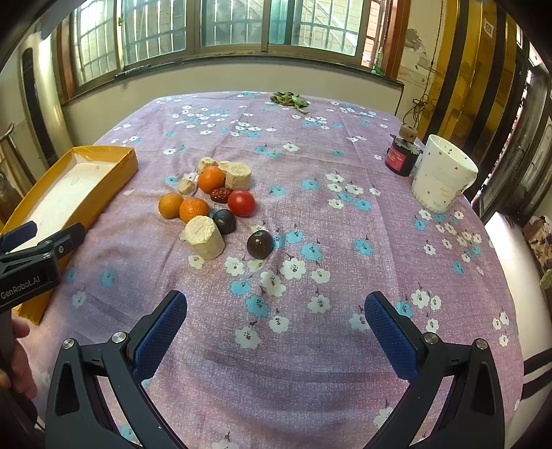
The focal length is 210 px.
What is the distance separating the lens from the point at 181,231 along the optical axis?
22.4 centimetres

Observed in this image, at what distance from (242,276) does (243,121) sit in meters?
0.375

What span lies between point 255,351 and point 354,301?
0.102 m

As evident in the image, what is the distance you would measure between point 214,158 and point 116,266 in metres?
0.219

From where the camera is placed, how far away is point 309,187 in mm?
284

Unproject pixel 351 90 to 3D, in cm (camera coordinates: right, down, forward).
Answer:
(48.5, -88.3, 106.0)

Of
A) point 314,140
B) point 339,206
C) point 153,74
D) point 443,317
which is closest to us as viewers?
point 443,317

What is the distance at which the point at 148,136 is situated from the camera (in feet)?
1.272

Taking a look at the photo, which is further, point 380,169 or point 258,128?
point 258,128

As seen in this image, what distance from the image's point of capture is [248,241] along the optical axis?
0.668ft

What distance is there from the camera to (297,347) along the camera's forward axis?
154 millimetres

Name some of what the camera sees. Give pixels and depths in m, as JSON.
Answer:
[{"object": "empty yellow-rimmed tray", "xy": [114, 178], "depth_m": 0.246}, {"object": "small dark red jar", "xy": [400, 157], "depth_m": 0.316}, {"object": "white mug", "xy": [441, 178], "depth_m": 0.235}, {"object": "red tomato", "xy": [241, 203], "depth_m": 0.229}]

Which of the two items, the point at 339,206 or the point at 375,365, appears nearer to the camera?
the point at 375,365

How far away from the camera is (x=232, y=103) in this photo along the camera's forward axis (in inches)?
20.66

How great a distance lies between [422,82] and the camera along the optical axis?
89.1 cm

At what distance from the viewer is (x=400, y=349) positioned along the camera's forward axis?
65 mm

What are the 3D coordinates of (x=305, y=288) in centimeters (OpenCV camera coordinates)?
(2.9, 5.4, 19.1)

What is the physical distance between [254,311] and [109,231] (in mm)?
212
